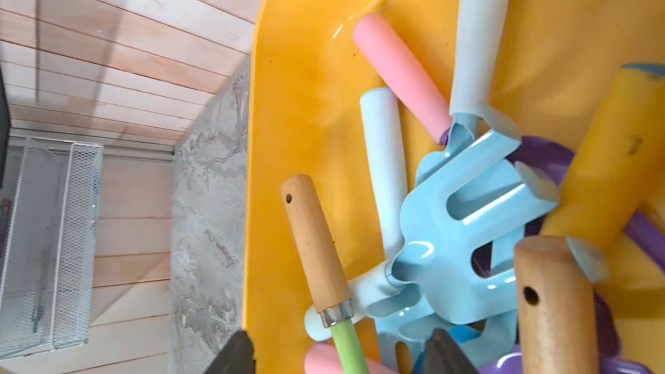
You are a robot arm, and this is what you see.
From the camera's view, which side of the yellow handle at pixel (625, 149) should you push, left or right, to slide it toward the pink handle at pixel (327, 370)?

right

Which half of the photo would a careless crop have to discard to lose the yellow handle at pixel (625, 149), right or left?

right

Going from the top of the image toward the bottom, which do you get to later: the yellow handle at pixel (625, 149) or the pink handle at pixel (327, 370)?

the pink handle

